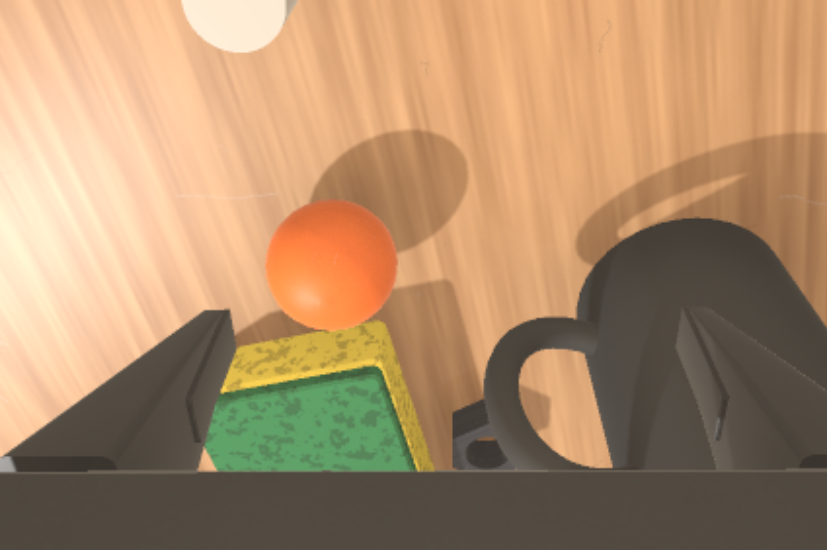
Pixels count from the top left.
How far ahead of the fingertips is the sponge, measured along the gripper's pointing direction in inches? -> ~2.4 in.
Tell me how far the end effector's fingertips are from the nut at pixel (480, 451). (in inches) -> ~6.0 in.
Estimate how far the sponge sits to the left or right of the gripper tips. (in inches) -> Left: 1.7 in.
